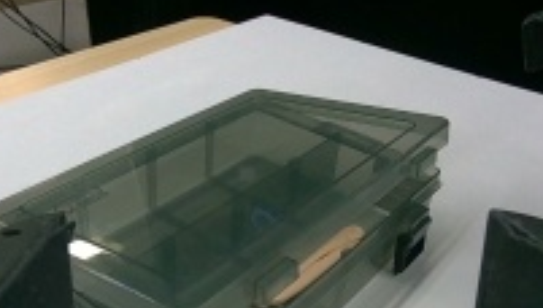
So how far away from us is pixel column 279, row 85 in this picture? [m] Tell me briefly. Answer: Close to 0.518 meters.
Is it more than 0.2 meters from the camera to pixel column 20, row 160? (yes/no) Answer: yes
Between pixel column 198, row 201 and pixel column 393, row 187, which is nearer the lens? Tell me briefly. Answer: Pixel column 393, row 187 is nearer the lens.
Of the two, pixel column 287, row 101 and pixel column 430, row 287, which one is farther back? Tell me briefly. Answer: Pixel column 287, row 101 is further away.
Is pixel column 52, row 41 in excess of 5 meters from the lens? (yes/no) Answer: no
